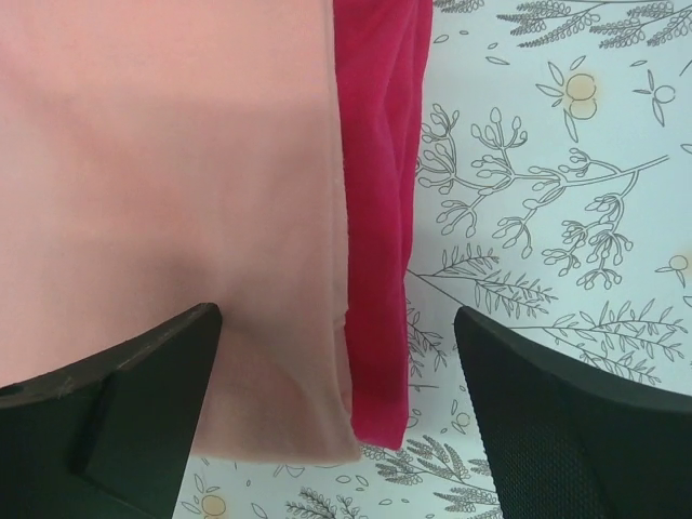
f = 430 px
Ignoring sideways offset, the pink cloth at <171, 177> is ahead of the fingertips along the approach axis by 0.040 meters.
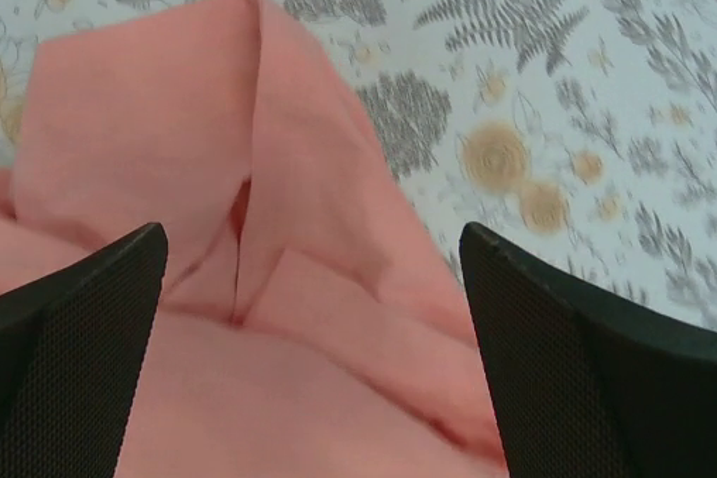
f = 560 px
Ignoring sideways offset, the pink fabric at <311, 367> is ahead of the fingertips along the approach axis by 0.010 meters.
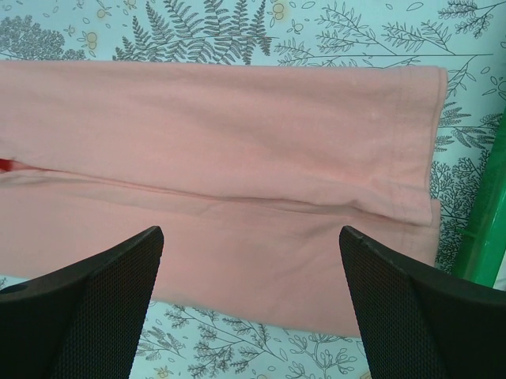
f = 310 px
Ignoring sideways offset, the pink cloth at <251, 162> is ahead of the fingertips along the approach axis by 0.108 meters.
